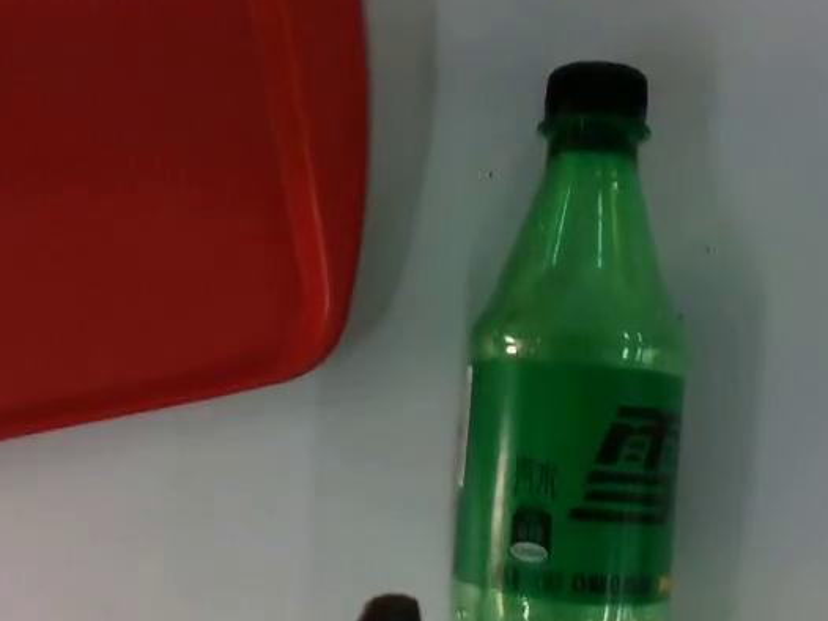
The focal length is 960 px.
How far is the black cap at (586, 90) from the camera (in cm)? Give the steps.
Physical size ≈ 2.9 cm
Edges: (547, 89), (648, 93)
Size in pixels = √((648 − 547)² + (93 − 89)²) = 101 px
Distance = focal length × physical size / size in pixels = 960 × 2.9 / 101 = 27.6 cm
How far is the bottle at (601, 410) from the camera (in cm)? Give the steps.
Physical size ≈ 5.8 cm
Edges: (470, 401), (679, 416)
Size in pixels = √((679 − 470)² + (416 − 401)²) = 210 px
Distance = focal length × physical size / size in pixels = 960 × 5.8 / 210 = 26.5 cm
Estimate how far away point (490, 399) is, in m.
0.264
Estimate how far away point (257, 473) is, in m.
0.311
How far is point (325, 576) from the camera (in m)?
0.309
